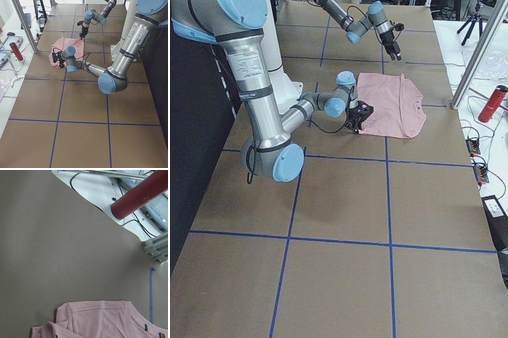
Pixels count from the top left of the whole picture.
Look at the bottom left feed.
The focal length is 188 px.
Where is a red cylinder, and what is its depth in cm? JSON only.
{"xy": [141, 192], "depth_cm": 54.9}
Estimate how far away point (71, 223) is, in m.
0.357
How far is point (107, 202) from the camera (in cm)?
63.8
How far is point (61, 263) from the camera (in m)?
0.311
